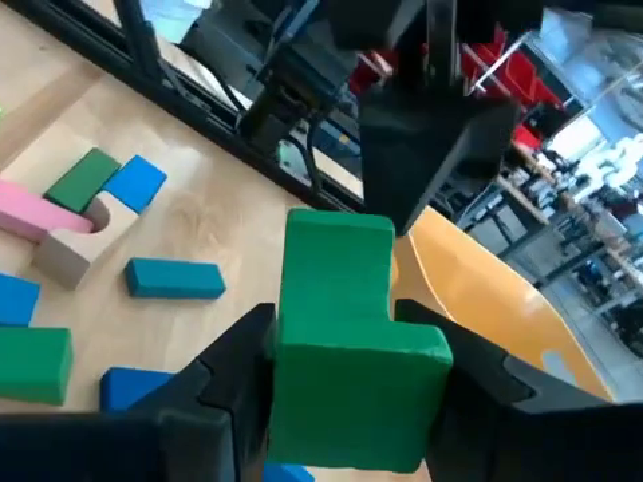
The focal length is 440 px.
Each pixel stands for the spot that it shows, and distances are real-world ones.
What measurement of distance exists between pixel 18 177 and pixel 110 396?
167mm

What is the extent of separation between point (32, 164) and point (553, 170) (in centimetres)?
355.8

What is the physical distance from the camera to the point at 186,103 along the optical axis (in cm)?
46.2

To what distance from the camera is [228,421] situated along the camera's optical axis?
2.29 inches

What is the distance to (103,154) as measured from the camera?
1.061 feet

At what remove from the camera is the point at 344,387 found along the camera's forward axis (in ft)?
0.247

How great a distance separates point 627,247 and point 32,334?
4475 mm

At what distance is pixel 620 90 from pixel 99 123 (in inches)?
183.73

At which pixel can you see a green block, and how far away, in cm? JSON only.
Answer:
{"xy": [359, 334], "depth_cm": 7.6}

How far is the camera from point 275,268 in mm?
415

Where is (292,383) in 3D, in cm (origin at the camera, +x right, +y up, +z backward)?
(-0.5, -2.5, -7.5)

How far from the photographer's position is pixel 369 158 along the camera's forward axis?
154 mm

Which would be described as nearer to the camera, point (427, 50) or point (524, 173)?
point (427, 50)

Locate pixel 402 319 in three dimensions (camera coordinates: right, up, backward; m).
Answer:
(0.017, -0.017, -0.096)

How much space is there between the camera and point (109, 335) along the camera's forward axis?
0.821 feet

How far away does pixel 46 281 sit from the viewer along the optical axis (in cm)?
24.4

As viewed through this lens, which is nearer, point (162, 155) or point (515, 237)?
point (162, 155)

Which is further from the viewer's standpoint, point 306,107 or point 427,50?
point 306,107
